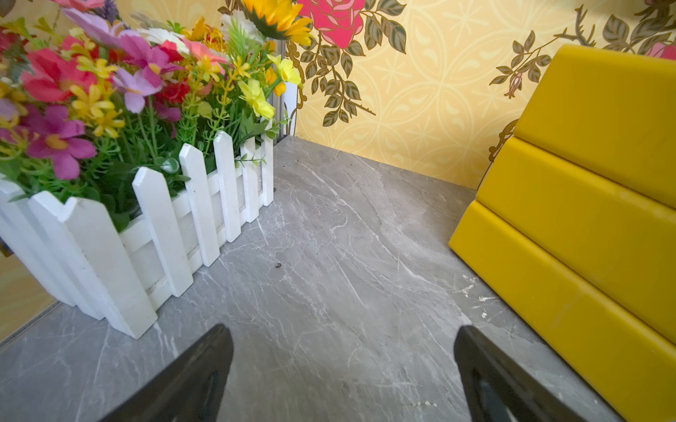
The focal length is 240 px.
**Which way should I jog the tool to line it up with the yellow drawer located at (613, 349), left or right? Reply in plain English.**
It's right for the yellow drawer located at (613, 349).

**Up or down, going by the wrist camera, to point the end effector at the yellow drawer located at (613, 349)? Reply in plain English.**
Down, as the camera sees it.

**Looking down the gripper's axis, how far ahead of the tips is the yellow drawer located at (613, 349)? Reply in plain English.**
Something like 57 mm.

